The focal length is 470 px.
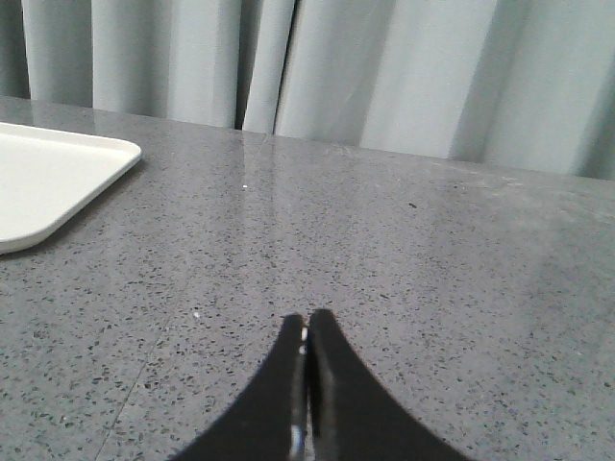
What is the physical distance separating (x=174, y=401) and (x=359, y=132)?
50.6 cm

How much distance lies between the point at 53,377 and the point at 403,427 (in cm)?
19.1

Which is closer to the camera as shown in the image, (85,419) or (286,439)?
(286,439)

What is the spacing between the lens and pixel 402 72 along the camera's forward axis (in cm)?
60.5

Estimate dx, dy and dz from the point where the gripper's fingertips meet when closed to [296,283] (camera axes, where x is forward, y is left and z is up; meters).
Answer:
(0.183, 0.010, -0.009)

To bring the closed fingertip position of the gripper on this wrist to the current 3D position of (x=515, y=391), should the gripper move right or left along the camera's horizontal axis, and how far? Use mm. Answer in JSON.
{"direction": "right", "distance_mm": 101}

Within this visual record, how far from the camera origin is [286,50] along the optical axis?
592 millimetres

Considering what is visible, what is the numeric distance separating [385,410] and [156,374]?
17.0cm

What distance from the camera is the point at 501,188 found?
537 millimetres

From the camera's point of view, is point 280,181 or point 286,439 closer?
point 286,439

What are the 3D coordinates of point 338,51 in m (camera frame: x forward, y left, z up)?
(0.593, -0.035, 0.212)

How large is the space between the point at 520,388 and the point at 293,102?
0.460 metres

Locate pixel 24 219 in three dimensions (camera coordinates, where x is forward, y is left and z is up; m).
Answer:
(0.328, 0.198, 0.001)

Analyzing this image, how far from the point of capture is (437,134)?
24.62 inches

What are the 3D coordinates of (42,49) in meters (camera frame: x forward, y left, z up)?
(0.613, 0.346, 0.221)

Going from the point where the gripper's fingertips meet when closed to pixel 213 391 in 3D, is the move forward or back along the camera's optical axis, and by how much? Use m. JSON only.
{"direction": "forward", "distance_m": 0.094}

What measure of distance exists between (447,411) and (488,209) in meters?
0.293

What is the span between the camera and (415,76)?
0.602 meters

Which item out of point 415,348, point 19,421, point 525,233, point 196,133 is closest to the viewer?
point 19,421

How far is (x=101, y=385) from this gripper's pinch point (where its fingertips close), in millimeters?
134

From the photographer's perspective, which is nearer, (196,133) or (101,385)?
(101,385)

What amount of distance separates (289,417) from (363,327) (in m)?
0.201

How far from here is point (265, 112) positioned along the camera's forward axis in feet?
2.043

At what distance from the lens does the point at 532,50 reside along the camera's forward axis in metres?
0.592

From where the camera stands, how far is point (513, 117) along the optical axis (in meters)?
0.630

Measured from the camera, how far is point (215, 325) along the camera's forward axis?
0.828 ft

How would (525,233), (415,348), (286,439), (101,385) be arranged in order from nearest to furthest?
1. (286,439)
2. (101,385)
3. (415,348)
4. (525,233)
